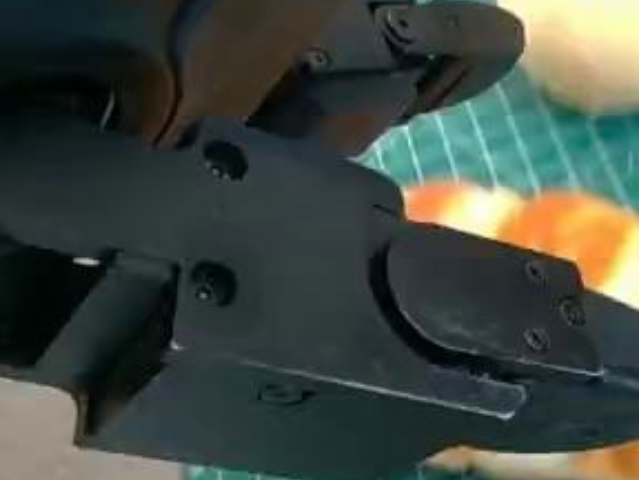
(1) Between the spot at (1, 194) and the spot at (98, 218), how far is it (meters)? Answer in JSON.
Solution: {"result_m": 0.007}
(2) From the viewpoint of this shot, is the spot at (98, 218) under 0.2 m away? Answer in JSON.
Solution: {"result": true}
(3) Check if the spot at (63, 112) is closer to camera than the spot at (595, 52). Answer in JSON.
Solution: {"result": true}
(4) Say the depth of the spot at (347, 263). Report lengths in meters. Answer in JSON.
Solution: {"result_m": 0.082}
